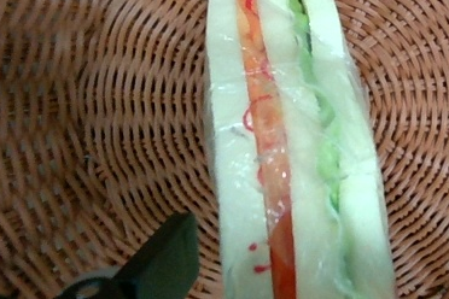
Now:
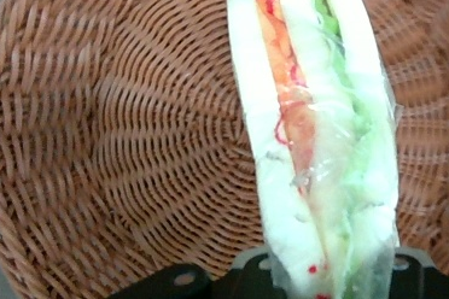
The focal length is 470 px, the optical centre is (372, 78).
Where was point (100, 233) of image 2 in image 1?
[67, 180]
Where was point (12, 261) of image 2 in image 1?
out of view
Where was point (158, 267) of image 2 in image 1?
[127, 238]
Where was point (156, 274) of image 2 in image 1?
on the gripper
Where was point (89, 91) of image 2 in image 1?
out of view
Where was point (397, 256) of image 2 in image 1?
on the gripper
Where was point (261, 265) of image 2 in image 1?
on the gripper
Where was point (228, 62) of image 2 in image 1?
hidden
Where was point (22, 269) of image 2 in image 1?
out of view
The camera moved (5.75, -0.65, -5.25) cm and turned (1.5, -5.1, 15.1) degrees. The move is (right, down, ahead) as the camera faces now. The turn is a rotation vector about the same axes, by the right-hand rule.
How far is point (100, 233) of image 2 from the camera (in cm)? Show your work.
Match in image 1: (67, 180)
Lens distortion: small
Without the rotation = (67, 180) rotated by (-1.5, 5.1, -15.1) degrees = (157, 255)
Disparity in x = 157 − 100 = 57 px
Pixels from centre = 157 − 372 = -215 px
Depth = (focal length × move right − pixels from centre × move ahead) / disparity = (470 × 5.75 − (-215) × (-5.25)) / 57 = (2702.5 − 1128.75) / 57 = 1573.75 / 57 = 27.6 cm
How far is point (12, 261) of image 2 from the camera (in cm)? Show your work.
Match in image 1: out of view, so can't triangulate
Estimated depth ≈ 24.5 cm
